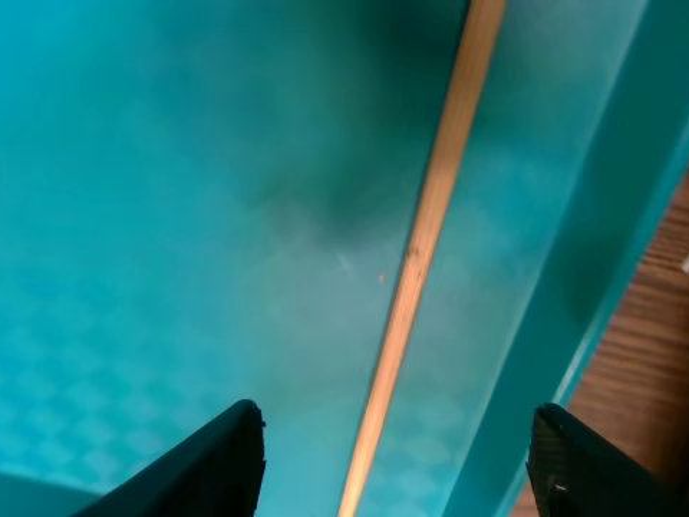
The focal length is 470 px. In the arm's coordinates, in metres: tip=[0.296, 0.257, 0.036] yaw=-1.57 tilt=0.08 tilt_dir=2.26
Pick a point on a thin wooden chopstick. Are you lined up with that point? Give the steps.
Thin wooden chopstick: pixel (381, 389)
Going straight down, the gripper lands at: (404, 316)
Gap right in the image ≈ -0.007 m
Gap up in the image ≈ -0.028 m
Image right, in the arm's axes = (cos(yaw), sin(yaw)) = (cos(-1.57), sin(-1.57)) = (0.001, -1.000)
Image up, in the arm's axes = (-sin(yaw), cos(yaw)) = (1.000, 0.001)
Move = gap right × image right + gap up × image up = -0.007 × (0.001, -1.000) + (-0.028) × (1.000, 0.001) = (-0.028, 0.007) m
New position = tip + move = (0.296, 0.257) + (-0.028, 0.007) = (0.268, 0.264) m
Length of the move = √((-0.028)² + 0.007²) = 0.029 m
Lined up (within 0.02 m)? 0.029 ≥ 0.02, so no
